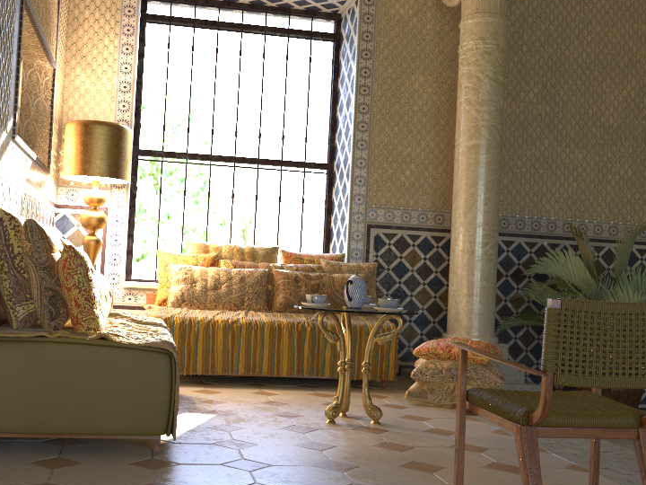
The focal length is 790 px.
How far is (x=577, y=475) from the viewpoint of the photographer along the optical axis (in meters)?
5.45

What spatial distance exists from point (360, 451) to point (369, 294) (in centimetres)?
413

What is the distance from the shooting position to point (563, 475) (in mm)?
5423

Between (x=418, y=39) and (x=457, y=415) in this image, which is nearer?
(x=457, y=415)

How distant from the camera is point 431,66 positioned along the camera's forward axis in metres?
10.6

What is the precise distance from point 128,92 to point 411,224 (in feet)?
13.1

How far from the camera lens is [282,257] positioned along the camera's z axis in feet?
32.8

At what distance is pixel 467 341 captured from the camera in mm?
8321

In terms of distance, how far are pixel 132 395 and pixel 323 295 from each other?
2.18 m

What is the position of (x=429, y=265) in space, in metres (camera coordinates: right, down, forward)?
(1.39, 0.30, 10.53)

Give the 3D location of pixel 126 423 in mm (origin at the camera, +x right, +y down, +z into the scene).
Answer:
(-1281, 1182, 5121)

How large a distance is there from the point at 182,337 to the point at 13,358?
139 inches

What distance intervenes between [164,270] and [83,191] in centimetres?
144

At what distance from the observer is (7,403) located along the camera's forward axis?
4951mm

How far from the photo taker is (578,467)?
18.7ft

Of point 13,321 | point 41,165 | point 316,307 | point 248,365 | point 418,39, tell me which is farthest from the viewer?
point 418,39

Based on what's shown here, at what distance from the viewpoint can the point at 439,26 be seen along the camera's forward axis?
420 inches

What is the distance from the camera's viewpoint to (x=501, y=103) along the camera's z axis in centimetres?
987

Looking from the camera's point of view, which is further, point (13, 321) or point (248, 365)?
point (248, 365)

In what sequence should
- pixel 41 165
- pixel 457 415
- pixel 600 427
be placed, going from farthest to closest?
pixel 41 165
pixel 457 415
pixel 600 427

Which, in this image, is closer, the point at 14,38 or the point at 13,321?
the point at 13,321

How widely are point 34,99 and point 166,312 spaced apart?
2.65 meters

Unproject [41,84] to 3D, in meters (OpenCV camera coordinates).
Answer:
(-2.98, -1.67, 8.26)
